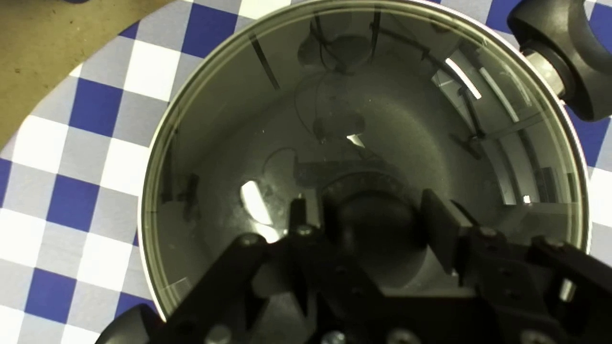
> Estimate the distance between the camera and the point at (322, 287). Answer in metres. No need to be exact.
About 0.09 m
> Estimate the distance between the camera and the point at (32, 329). Answer in metres. No need to be exact.
About 0.32 m
> Estimate the distance between the camera and the knob at (382, 232). Answer in metres. No need to be exact.
About 0.15 m
> Estimate the distance between the camera and the point at (542, 31). Answer in metres. No need to be exact.
About 0.19 m
